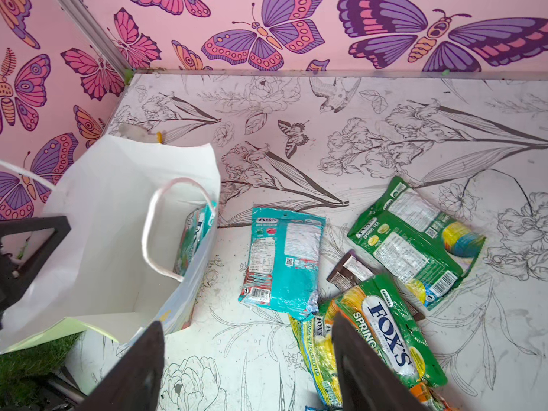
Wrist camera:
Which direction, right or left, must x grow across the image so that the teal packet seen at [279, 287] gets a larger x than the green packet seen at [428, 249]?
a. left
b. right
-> a.
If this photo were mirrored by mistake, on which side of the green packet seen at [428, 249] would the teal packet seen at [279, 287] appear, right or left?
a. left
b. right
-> b.
